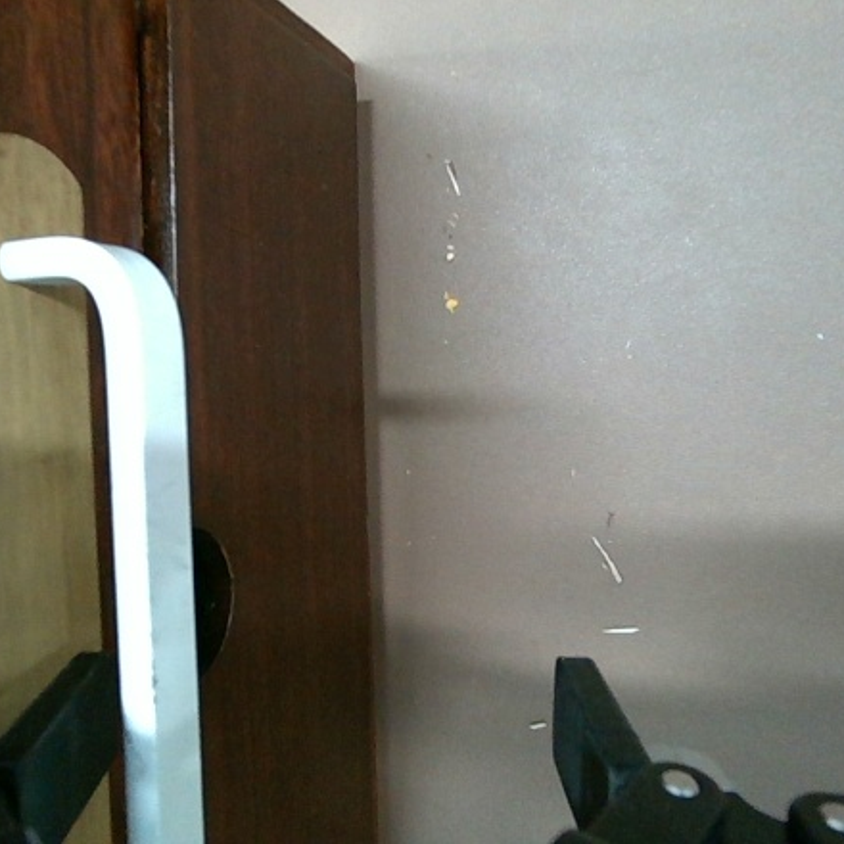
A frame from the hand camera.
> Find: distance between gripper tips and the white bar at (148, 557). Answer in mm. No need to be exact. Don't use digits.
Fifty-nine millimetres.
